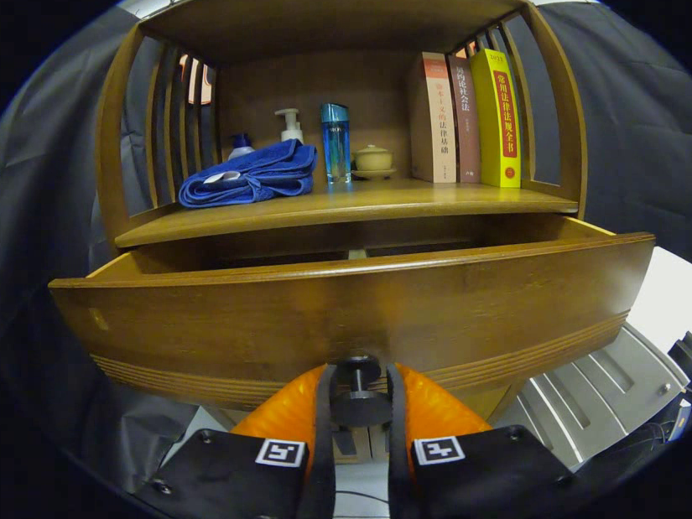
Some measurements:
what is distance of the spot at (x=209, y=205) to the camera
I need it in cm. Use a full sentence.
The spot at (x=209, y=205) has a depth from the camera of 33.3 centimetres.
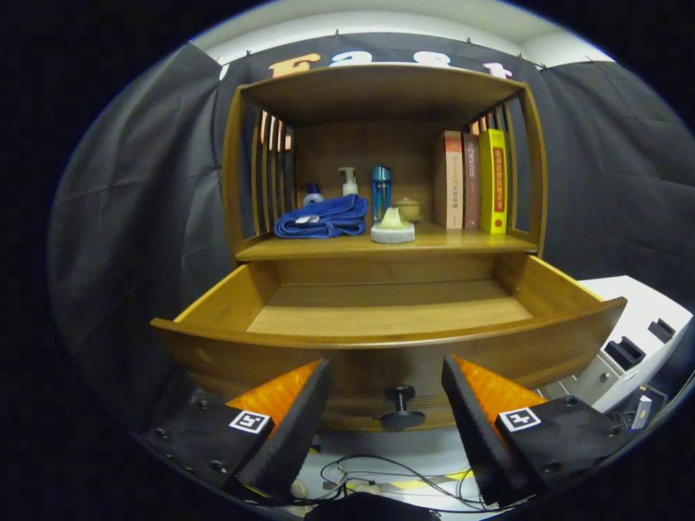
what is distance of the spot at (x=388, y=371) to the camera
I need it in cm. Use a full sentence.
The spot at (x=388, y=371) has a depth from the camera of 14.0 centimetres.
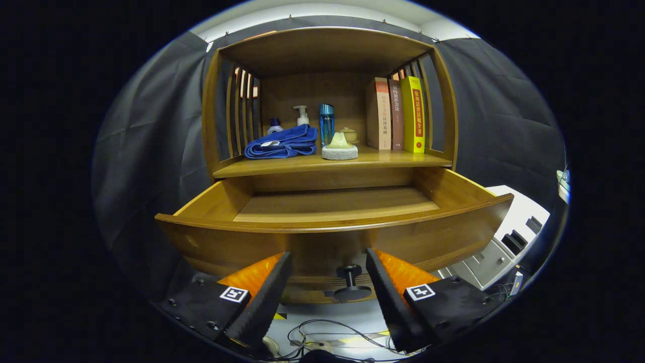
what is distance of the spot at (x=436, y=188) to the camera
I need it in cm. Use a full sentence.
The spot at (x=436, y=188) has a depth from the camera of 34.8 centimetres.
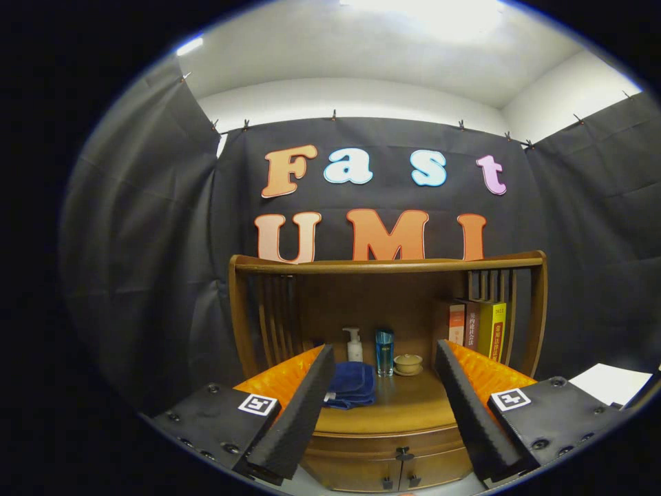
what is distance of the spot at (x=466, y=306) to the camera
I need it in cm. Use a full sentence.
The spot at (x=466, y=306) has a depth from the camera of 46.2 centimetres.
